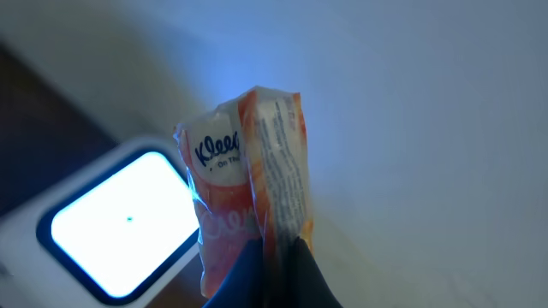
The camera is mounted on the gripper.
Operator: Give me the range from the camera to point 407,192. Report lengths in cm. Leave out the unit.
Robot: 20.7
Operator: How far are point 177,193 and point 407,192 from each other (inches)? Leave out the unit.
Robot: 6.7
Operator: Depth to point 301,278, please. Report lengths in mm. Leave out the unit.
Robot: 67
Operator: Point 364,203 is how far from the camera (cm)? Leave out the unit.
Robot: 22.7
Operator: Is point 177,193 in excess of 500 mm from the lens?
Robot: no
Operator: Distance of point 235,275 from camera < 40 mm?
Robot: no
